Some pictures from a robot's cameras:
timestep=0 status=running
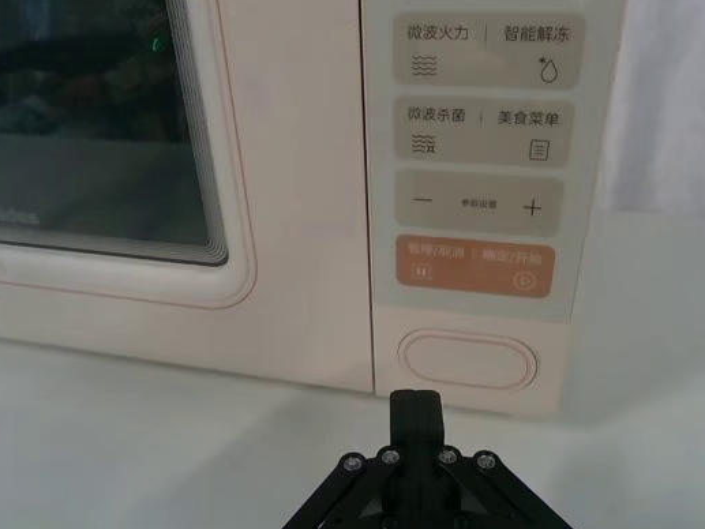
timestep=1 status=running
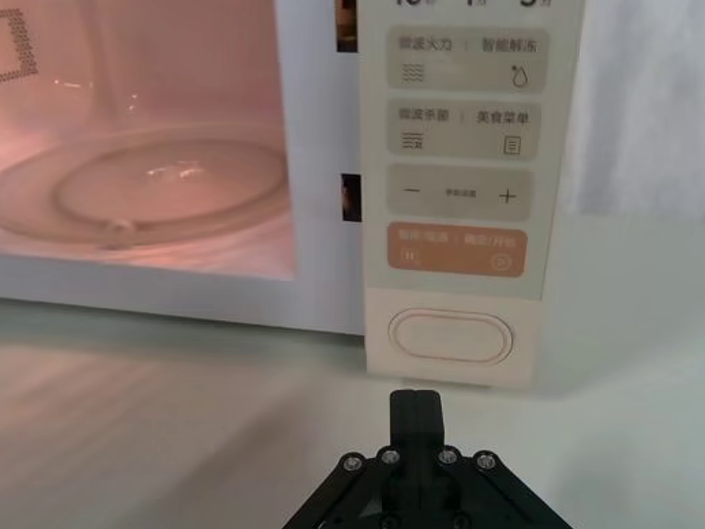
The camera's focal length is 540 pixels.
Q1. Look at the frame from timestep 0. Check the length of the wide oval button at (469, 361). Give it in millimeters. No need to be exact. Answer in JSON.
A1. {"value_mm": 58}

